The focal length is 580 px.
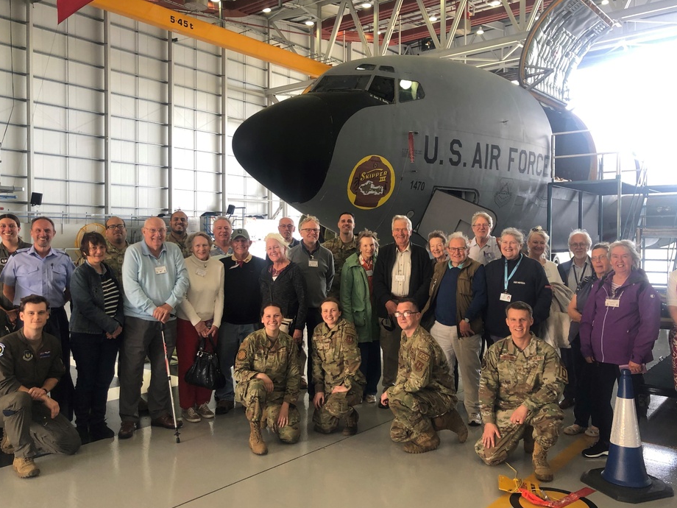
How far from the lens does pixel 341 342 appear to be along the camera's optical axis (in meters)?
5.21

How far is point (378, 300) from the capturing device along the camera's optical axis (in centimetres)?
574

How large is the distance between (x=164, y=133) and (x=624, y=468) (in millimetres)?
24700

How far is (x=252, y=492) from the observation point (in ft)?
13.0

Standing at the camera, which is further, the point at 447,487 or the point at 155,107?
the point at 155,107

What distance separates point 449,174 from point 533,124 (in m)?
2.14

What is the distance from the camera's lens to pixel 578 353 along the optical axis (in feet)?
18.0

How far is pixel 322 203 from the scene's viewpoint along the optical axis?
6.78m

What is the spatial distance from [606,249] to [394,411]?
239cm

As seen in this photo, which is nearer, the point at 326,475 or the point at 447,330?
the point at 326,475

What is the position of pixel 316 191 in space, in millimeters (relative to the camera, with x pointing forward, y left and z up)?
(6629, 255, 717)

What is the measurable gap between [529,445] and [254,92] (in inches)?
1065

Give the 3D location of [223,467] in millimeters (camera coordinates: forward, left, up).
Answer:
(4411, 869, -1609)

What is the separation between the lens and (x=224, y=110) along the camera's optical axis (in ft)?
90.4

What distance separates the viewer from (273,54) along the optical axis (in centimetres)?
2217

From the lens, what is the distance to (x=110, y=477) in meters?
4.22

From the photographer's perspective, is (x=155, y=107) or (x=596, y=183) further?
(x=155, y=107)

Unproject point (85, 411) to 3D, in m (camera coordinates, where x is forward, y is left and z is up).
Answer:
(5.11, 2.20, -1.38)

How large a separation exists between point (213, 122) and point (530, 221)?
2145 cm

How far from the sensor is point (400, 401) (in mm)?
4752

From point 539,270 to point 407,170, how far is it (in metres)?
2.38

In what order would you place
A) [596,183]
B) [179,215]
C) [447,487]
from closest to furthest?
[447,487]
[179,215]
[596,183]

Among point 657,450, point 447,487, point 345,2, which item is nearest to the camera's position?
point 447,487
